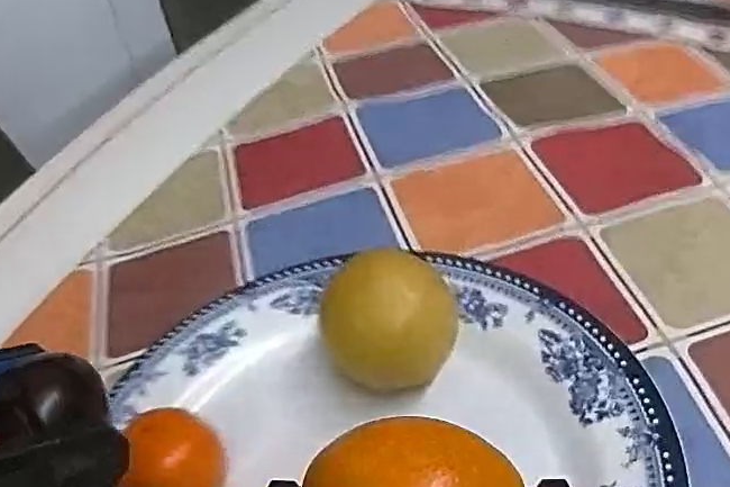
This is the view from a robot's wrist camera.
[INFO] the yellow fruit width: 0.048 meters
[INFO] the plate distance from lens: 0.226 meters
